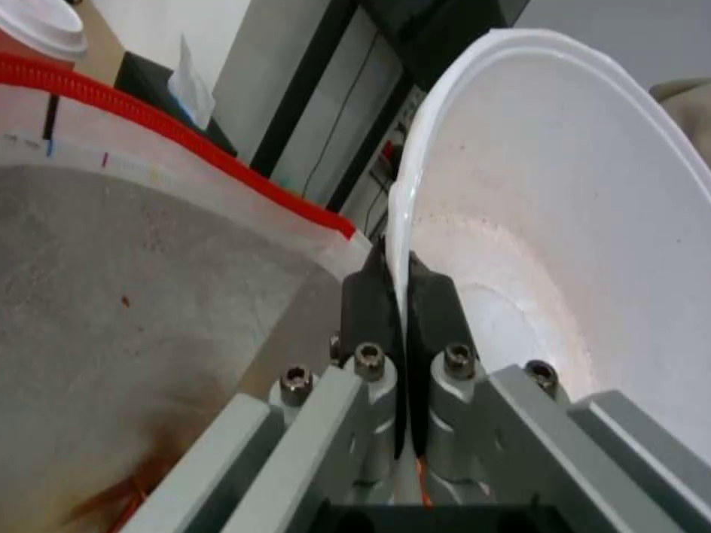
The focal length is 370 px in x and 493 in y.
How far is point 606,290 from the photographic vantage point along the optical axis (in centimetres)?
19.3

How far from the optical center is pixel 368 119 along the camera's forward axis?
1322 mm

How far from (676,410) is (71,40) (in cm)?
53.3

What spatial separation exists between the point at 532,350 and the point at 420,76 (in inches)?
35.57

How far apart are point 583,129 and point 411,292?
0.408ft

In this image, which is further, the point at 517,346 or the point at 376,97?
the point at 376,97

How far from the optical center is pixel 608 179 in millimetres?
179

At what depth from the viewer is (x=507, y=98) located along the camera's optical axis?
16.1cm

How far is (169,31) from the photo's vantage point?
84.2 centimetres

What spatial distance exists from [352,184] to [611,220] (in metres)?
1.244

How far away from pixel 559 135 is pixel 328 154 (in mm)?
1120

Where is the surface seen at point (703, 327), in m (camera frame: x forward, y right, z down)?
(0.168, 0.162, 0.021)

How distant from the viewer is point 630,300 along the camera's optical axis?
0.187m

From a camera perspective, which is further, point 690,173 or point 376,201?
point 376,201

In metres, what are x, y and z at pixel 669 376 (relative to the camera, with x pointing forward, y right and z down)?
(0.175, 0.153, 0.040)

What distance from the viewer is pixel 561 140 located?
176mm

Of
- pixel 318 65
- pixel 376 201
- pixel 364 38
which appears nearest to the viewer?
pixel 318 65

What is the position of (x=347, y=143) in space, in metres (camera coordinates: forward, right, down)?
(1.316, -0.029, -0.334)

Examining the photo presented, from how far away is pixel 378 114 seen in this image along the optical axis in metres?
1.336

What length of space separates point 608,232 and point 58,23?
1.599 ft

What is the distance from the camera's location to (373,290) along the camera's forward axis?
0.108 meters

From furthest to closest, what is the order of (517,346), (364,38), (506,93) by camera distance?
(364,38)
(517,346)
(506,93)

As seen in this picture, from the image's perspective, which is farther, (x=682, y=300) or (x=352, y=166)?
(x=352, y=166)
